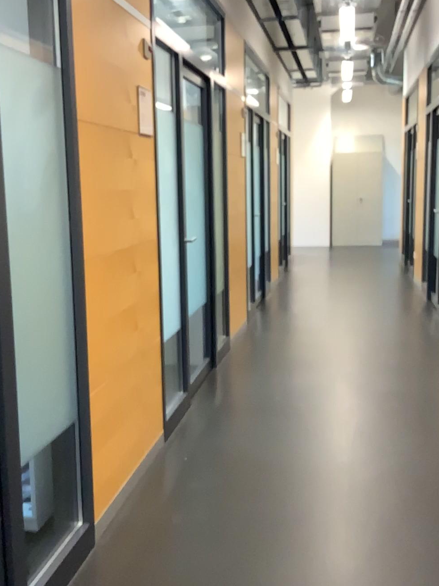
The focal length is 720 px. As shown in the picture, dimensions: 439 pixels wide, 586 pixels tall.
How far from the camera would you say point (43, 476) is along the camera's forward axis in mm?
2789

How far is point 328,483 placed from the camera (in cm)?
323

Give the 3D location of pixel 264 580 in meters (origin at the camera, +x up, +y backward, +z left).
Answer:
(-0.98, -2.46, -0.15)

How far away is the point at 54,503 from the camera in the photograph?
2830 mm

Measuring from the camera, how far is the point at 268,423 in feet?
13.3

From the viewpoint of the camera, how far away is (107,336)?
2888mm

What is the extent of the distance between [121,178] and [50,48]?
0.70 meters

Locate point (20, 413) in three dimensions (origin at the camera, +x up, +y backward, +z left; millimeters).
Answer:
(-385, -2295, 638)

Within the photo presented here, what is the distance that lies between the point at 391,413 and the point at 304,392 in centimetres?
61

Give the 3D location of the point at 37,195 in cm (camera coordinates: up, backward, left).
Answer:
(33, -240, 61)

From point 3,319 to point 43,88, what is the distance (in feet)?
2.94

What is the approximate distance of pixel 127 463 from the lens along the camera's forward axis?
10.6 ft

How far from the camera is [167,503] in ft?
9.99

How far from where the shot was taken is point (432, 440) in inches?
148

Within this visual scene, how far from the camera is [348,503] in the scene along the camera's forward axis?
119 inches

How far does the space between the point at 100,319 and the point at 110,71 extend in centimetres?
99
